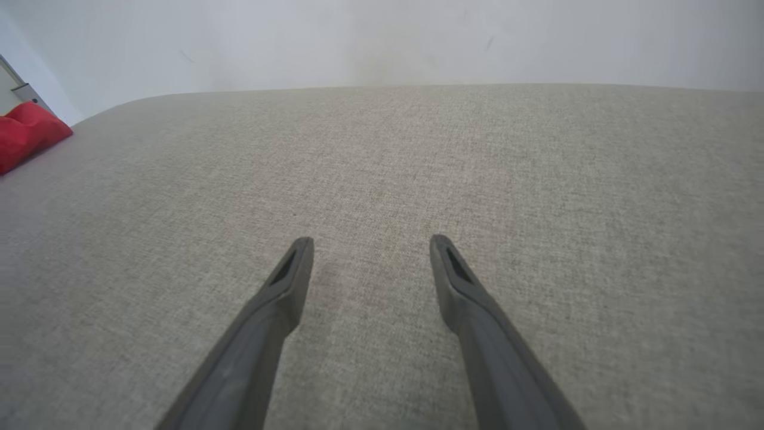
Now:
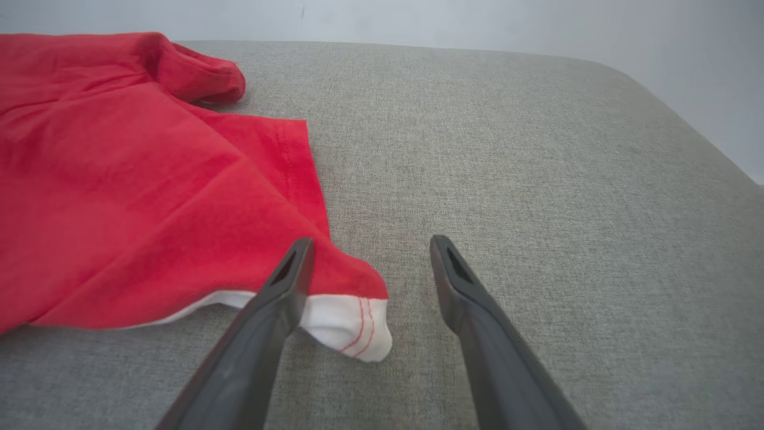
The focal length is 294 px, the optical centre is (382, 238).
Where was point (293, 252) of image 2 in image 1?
on the gripper
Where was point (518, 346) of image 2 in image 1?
on the gripper
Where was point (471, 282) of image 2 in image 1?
on the gripper
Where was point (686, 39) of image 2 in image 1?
out of view
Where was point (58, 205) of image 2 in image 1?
out of view
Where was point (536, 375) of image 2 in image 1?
on the gripper
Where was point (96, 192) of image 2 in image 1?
out of view
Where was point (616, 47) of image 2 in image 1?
out of view
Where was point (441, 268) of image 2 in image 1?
on the gripper
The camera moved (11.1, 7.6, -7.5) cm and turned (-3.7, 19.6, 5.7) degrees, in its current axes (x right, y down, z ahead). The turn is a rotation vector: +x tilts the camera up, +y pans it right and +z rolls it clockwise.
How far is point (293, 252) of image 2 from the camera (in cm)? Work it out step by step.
Same point in image 1: it moves with the camera, so can't triangulate
Estimated depth ≈ 9.8 cm
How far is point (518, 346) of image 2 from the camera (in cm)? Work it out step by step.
Same point in image 1: it moves with the camera, so can't triangulate
Estimated depth ≈ 6.8 cm
